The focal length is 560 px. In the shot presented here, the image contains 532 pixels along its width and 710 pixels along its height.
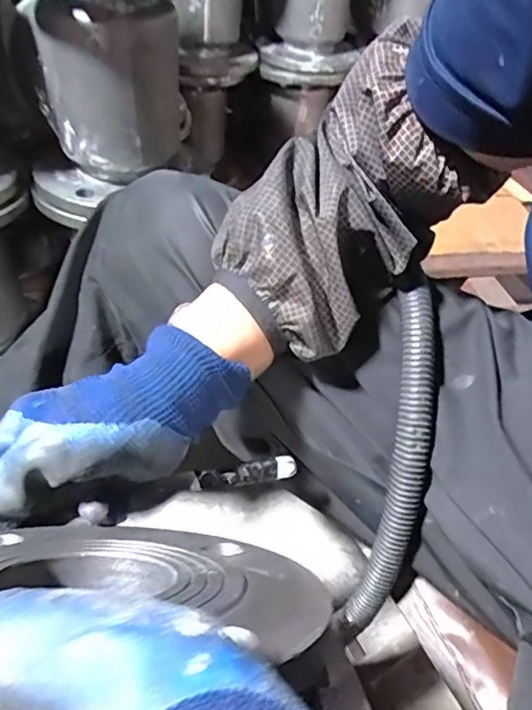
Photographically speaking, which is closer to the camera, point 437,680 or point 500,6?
point 500,6

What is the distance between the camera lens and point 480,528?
1.037 feet

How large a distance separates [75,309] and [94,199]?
0.150 meters

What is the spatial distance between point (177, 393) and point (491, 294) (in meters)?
0.822

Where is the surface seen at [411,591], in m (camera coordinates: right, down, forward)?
(0.103, 0.168, 0.395)

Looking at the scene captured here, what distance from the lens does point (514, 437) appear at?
13.15 inches

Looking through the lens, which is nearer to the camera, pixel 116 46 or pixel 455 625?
pixel 455 625

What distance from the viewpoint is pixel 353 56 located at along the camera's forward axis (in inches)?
37.73

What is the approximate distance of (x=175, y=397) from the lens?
289 mm

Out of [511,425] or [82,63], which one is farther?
[82,63]

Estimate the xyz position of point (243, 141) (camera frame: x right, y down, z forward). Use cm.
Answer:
(-4.1, -39.0, 102.7)

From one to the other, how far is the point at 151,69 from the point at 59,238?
0.345 metres

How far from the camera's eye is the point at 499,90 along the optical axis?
24.7 cm

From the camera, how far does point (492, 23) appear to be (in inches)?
9.39

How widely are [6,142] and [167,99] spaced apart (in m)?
0.234

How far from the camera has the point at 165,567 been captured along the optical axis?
0.230m

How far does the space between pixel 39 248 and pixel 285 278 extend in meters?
0.568

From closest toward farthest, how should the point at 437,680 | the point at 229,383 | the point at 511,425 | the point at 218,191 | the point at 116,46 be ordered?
the point at 229,383, the point at 511,425, the point at 218,191, the point at 116,46, the point at 437,680

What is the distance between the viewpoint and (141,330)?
1.344ft

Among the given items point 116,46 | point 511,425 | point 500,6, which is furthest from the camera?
point 116,46

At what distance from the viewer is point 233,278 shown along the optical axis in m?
0.322

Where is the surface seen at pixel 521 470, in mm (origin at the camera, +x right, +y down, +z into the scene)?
(146, 66, 318)

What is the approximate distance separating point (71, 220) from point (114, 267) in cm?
19.3
